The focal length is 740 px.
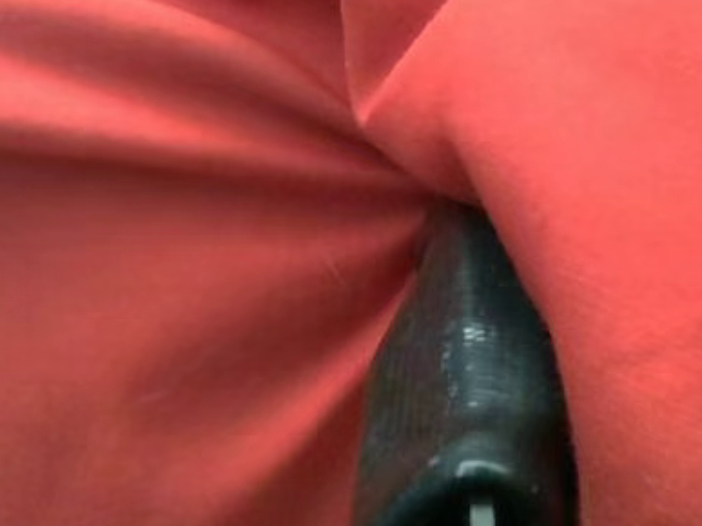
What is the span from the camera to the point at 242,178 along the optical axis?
93 mm

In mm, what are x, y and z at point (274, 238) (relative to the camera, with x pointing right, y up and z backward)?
(-9, 3, -93)

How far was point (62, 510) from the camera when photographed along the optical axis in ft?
0.28

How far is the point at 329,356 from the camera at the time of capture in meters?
0.09

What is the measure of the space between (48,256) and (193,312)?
19mm

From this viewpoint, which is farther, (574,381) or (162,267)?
(162,267)

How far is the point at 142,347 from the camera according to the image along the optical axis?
0.291 ft

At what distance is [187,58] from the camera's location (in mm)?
93

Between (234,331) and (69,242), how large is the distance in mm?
23

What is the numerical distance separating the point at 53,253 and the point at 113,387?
0.02 metres

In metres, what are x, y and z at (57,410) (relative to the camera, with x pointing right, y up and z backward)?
(-0.033, -0.016, -0.087)

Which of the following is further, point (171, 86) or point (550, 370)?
point (171, 86)

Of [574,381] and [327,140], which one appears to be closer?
[574,381]

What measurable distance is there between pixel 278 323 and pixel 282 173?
1.9 centimetres

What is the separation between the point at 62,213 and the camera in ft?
0.31

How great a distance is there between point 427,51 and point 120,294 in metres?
0.05

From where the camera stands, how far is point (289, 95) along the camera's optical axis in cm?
9.1

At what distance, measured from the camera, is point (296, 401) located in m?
0.09

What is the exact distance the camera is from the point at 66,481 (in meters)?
0.09

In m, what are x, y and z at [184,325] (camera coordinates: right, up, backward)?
(-0.020, -0.007, -0.090)
